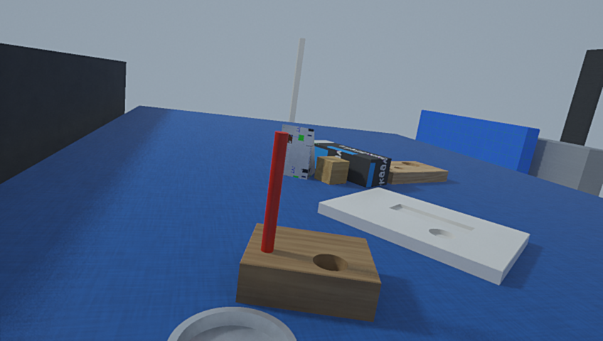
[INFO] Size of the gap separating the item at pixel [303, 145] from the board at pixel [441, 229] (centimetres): 8.6 cm
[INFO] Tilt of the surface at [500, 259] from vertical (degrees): 90°
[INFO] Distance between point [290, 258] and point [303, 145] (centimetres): 27.5 cm
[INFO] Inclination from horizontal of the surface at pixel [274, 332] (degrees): 79°
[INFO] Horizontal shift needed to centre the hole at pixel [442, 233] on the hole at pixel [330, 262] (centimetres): 14.8 cm
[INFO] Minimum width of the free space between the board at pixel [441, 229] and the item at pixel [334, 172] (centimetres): 5.1 cm
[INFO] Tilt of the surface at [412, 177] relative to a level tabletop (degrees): 90°
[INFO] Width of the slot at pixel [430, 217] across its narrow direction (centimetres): 2.6 cm
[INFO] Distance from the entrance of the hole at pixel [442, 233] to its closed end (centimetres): 0.5 cm
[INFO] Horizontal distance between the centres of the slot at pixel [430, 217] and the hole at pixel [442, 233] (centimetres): 4.1 cm
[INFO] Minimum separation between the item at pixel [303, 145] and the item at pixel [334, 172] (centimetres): 0.7 cm
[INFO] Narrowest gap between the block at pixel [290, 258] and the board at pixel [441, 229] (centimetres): 6.5 cm
